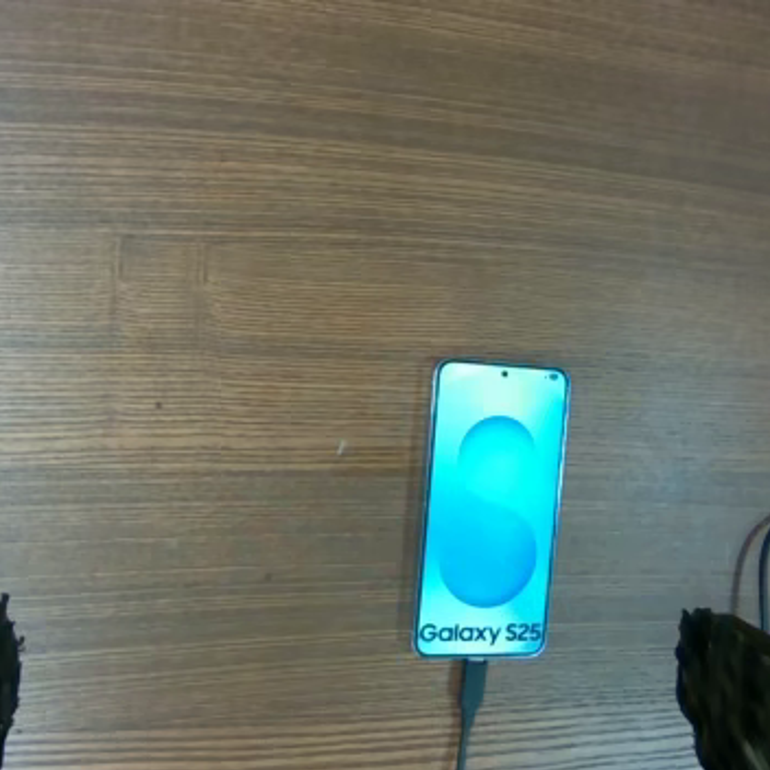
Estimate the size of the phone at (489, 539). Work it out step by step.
Physical size ≈ 14.5 cm
Edges: (480, 656), (503, 364)
Apparent size = sqrt((503 - 480)^2 + (656 - 364)^2) = 293 px
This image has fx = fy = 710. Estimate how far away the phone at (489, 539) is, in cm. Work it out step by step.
Depth = focal length * physical size / apparent size = 710 * 14.5 / 293 = 35.1 cm
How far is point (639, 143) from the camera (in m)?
0.37
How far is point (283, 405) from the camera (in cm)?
33.0
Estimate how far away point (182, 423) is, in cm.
32.0
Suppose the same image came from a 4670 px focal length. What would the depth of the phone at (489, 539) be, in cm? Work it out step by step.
Depth = focal length * physical size / apparent size = 4670 * 14.5 / 293 = 231.1 cm
